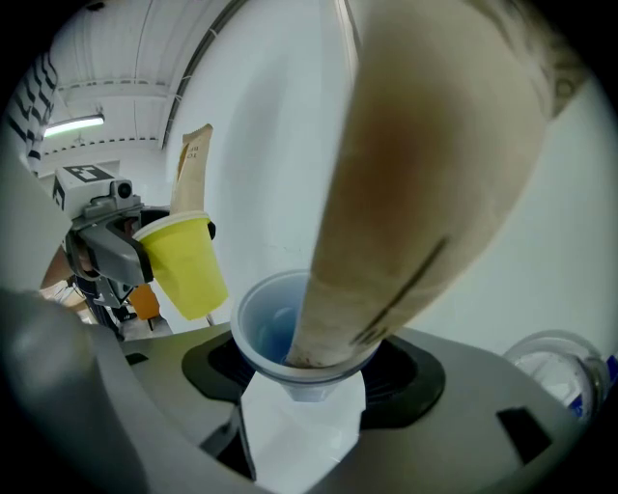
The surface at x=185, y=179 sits 11 cm from the camera.
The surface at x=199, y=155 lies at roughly 11 cm from the camera.
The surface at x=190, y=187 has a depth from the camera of 11 cm.
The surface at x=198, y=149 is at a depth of 11 cm.
